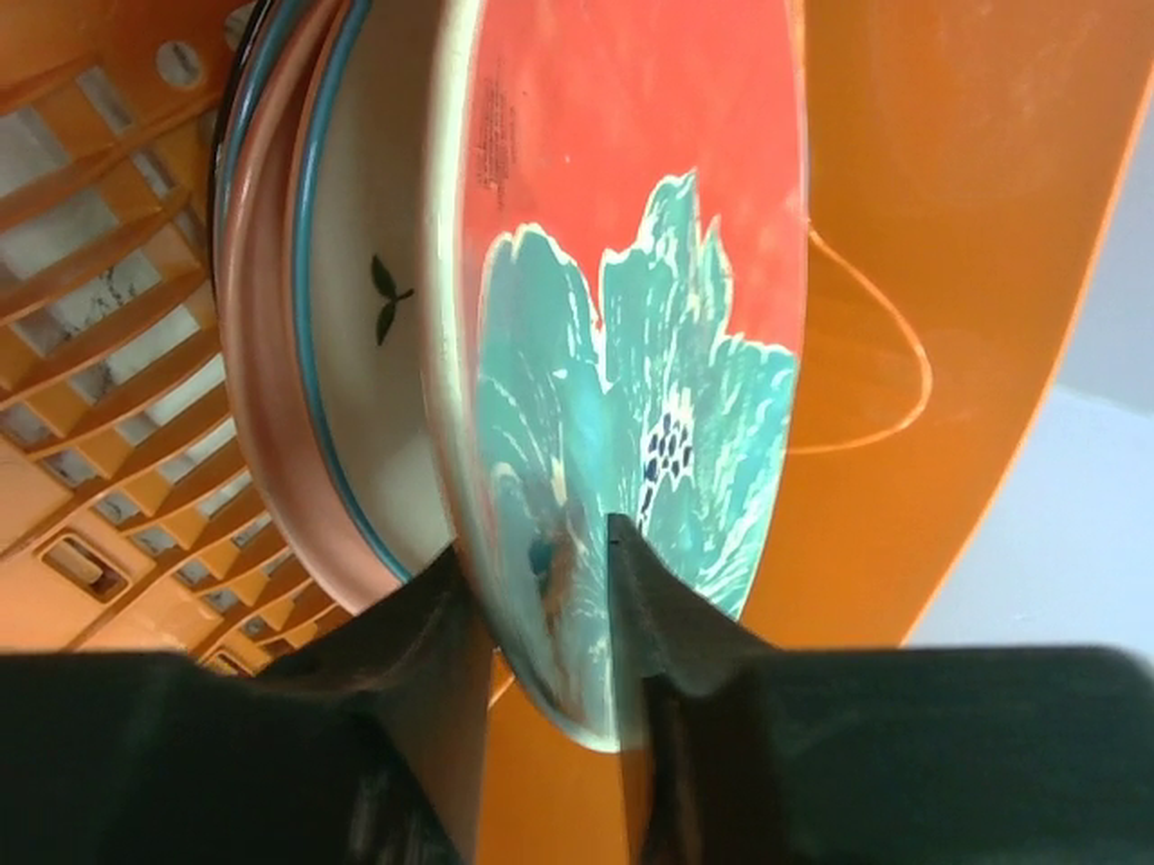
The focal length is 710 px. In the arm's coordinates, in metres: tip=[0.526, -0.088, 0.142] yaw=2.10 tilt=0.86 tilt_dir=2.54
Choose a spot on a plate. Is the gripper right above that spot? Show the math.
Plate: at (615, 220)
Going straight down, the gripper lands at: (436, 459)
Gap right in the picture ≈ 0.030 m
Gap up in the picture ≈ 0.057 m
Picture right, in the arm's axes = (cos(yaw), sin(yaw)) = (cos(2.10), sin(2.10)) = (-0.505, 0.863)
Picture up, in the arm's axes = (-sin(yaw), cos(yaw)) = (-0.863, -0.505)
Move = gap right × picture right + gap up × picture up = 0.030 × (-0.505, 0.863) + 0.057 × (-0.863, -0.505) = (-0.064, -0.003) m
New position = tip + move = (0.526, -0.088) + (-0.064, -0.003) = (0.462, -0.091) m
Length of the move = √((-0.064)² + (-0.003)²) = 0.064 m
Lined up (within 0.02 m)? 0.064 ≥ 0.02, so no
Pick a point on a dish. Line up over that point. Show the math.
Dish: at (354, 224)
Going straight down, the gripper lands at: (436, 459)
Gap right in the picture ≈ -0.008 m
Gap up in the picture ≈ 0.057 m
Picture right, in the arm's axes = (cos(yaw), sin(yaw)) = (cos(2.10), sin(2.10)) = (-0.505, 0.863)
Picture up, in the arm's axes = (-sin(yaw), cos(yaw)) = (-0.863, -0.505)
Move = gap right × picture right + gap up × picture up = -0.008 × (-0.505, 0.863) + 0.057 × (-0.863, -0.505) = (-0.045, -0.036) m
New position = tip + move = (0.526, -0.088) + (-0.045, -0.036) = (0.481, -0.124) m
Length of the move = √((-0.045)² + (-0.036)²) = 0.058 m
Lined up before moving (within 0.02 m)? 0.058 ≥ 0.02, so no
